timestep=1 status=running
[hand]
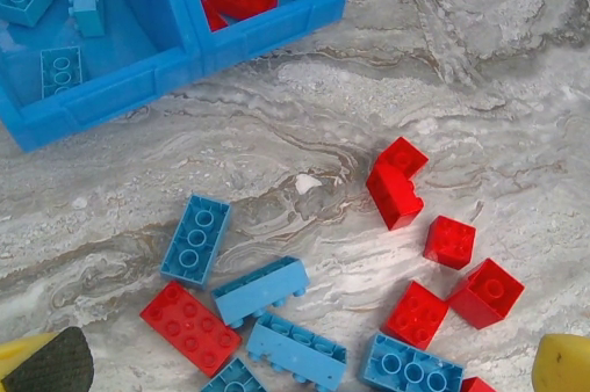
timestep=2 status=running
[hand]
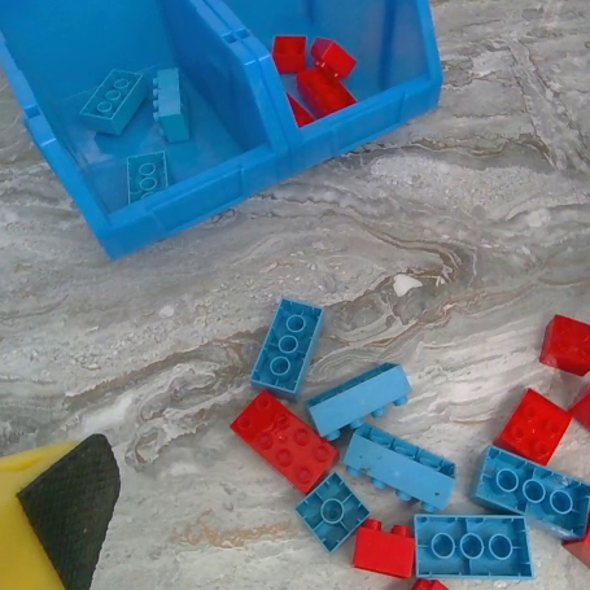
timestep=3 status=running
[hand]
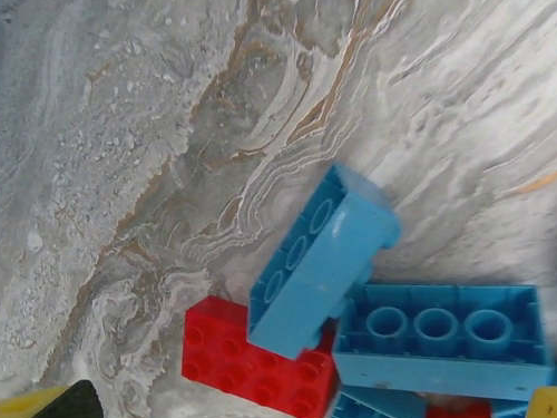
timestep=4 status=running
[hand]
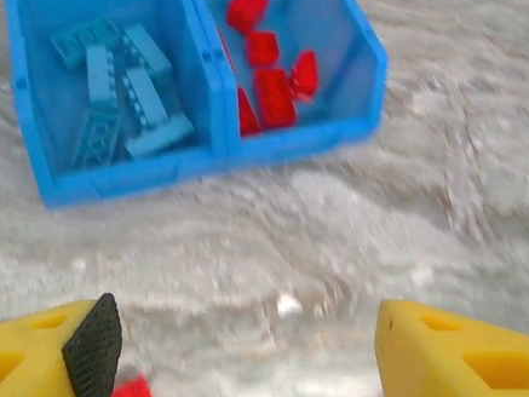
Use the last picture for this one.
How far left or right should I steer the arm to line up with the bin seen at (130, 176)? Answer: The off-center distance of the bin seen at (130, 176) from the gripper centerline is 9.1 centimeters to the left.
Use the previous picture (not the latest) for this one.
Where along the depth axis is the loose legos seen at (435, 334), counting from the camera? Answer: The depth of the loose legos seen at (435, 334) is 14.8 centimeters.
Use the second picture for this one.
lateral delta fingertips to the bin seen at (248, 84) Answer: The lateral offset of the bin seen at (248, 84) from the gripper fingertips is 7.8 centimeters to the left.
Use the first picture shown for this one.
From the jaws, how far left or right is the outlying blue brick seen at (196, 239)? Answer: Taken left-right from the claw, the outlying blue brick seen at (196, 239) is located 8.0 centimeters to the left.
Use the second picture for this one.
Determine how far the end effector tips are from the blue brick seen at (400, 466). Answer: The Euclidean distance from the gripper fingertips to the blue brick seen at (400, 466) is 21.1 centimeters.
